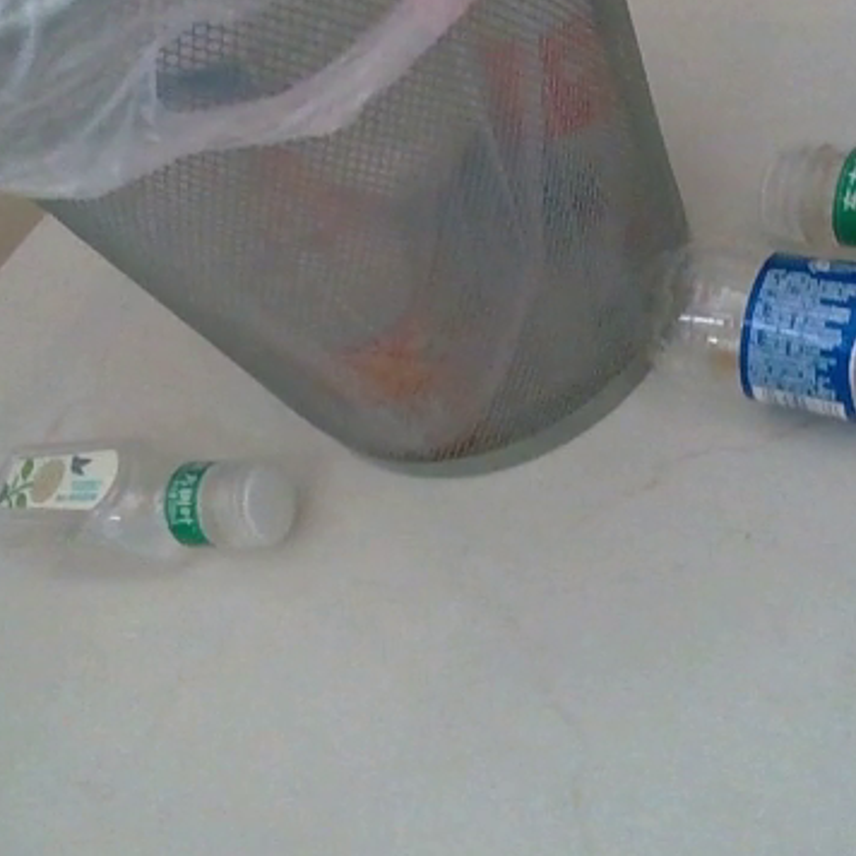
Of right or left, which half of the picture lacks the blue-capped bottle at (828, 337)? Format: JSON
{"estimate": "left"}
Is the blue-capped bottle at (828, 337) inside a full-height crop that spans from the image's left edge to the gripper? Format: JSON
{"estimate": "no"}
